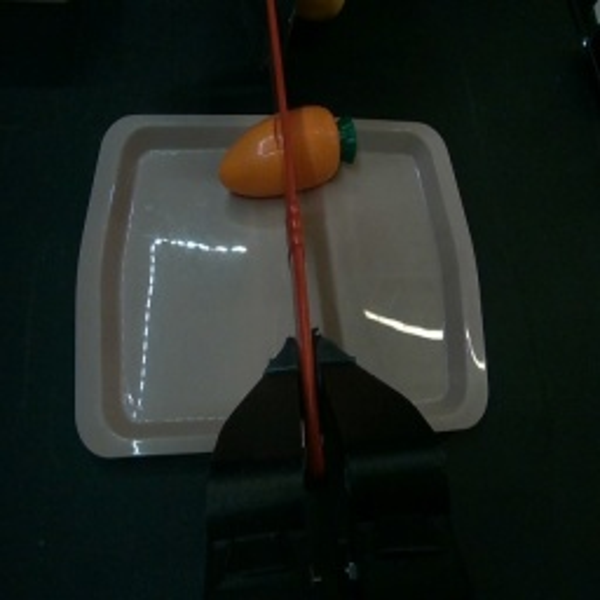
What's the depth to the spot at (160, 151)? 9.2 inches.
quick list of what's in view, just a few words toy carrot, tray, red stick-like strip, black gripper, part of a yellow object
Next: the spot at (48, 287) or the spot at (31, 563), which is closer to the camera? The spot at (31, 563).
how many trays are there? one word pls One
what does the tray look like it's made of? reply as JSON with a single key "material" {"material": "plastic"}
